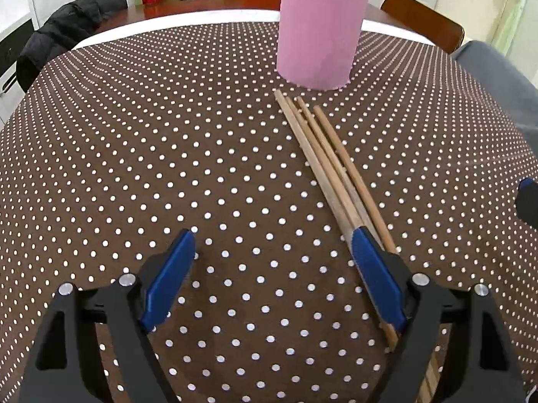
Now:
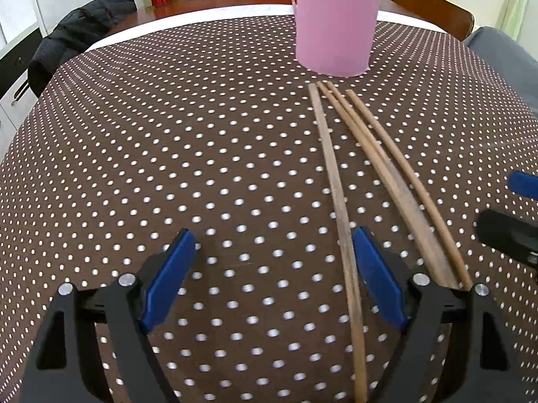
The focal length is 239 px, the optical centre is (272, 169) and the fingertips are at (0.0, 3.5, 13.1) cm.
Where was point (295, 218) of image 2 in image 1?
[290, 231]
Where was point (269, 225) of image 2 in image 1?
[265, 236]
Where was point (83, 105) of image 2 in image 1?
[66, 106]
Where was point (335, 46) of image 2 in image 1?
[316, 58]
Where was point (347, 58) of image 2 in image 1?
[327, 71]
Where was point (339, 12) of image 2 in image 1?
[320, 25]
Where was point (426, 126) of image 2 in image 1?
[402, 143]
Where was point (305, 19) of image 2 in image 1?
[288, 29]
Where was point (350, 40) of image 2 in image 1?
[330, 53]
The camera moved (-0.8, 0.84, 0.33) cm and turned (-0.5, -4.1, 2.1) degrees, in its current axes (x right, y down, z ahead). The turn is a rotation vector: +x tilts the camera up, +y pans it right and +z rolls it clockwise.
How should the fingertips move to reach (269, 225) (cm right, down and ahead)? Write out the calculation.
In image 1: (265, 236)
Lens distortion: too large to triangulate
Estimated depth: about 12.9 cm
Right of the camera = (x - centre x) * depth / focal length = (269 - 272) * 12.9 / 239 = -0.2 cm
Down from the camera = (y - centre y) * depth / focal length = (225 - 169) * 12.9 / 239 = 3.0 cm
Offset = (right, down, depth) - fingertips = (-0.2, 3.0, 12.9) - (0.0, 3.5, 13.1) = (-0.2, -0.5, -0.2) cm
Would closing now pinch that exact spot? yes
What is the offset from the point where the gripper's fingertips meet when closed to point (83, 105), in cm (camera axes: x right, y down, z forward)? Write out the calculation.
In image 1: (66, 106)
Lens distortion: too large to triangulate
Estimated depth: about 20.6 cm
Right of the camera: about -22.2 cm
Down from the camera: about -7.6 cm
Offset = (right, down, depth) - fingertips = (-22.2, -7.6, 20.6) - (0.0, 3.5, 13.1) = (-22.2, -11.1, 7.5) cm
Would closing now pinch that exact spot? no
